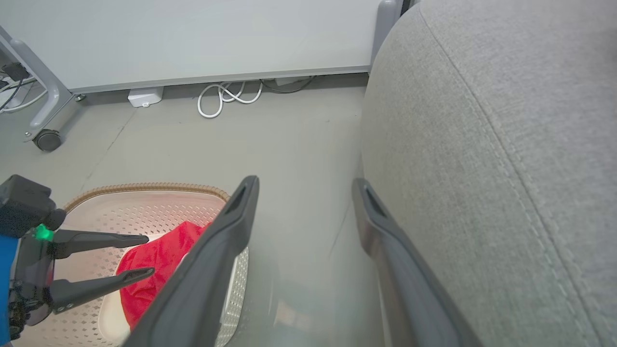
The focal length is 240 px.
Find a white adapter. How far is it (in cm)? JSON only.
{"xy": [144, 97], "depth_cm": 72.3}
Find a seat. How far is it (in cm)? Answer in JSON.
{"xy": [505, 144], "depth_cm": 13.4}
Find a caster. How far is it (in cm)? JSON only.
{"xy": [45, 140], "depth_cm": 62.4}
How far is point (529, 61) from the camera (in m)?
0.155
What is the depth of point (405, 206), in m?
0.204
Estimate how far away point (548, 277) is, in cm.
9.8
